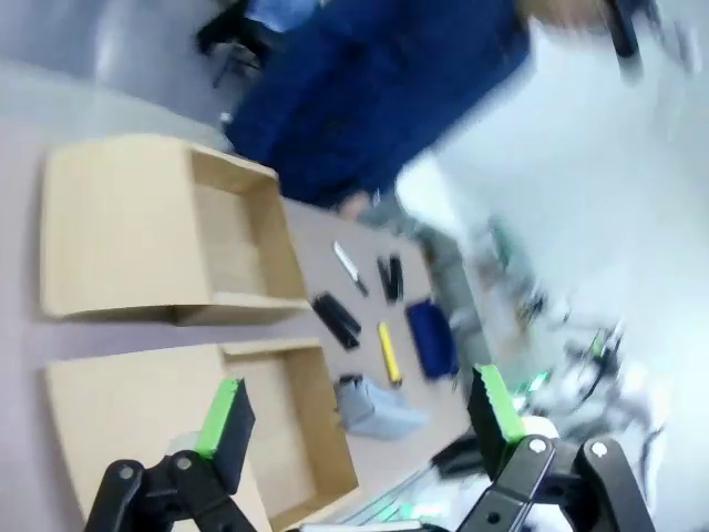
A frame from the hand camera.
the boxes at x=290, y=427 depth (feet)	1.9
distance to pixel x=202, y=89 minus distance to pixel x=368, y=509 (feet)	3.7
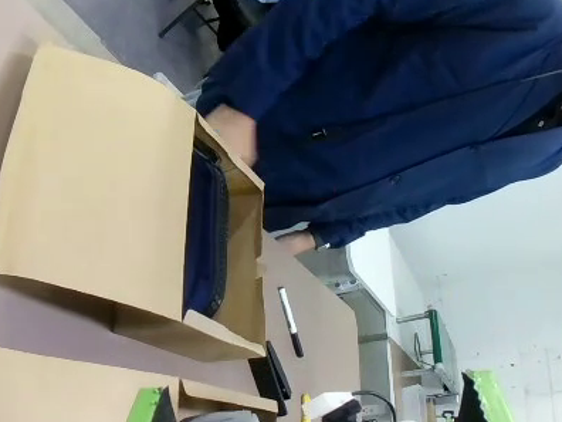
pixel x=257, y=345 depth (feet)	1.9
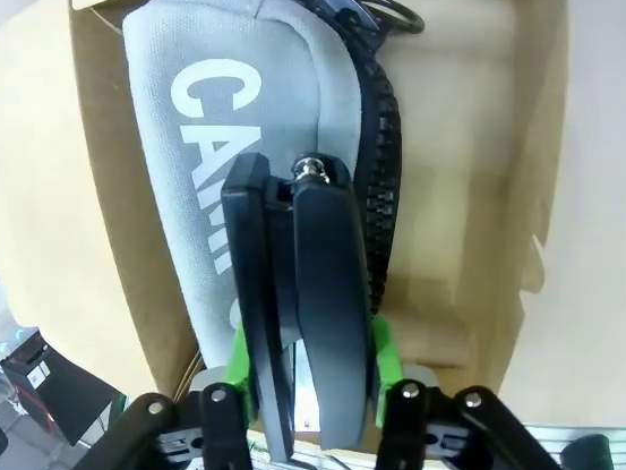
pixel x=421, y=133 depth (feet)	0.7
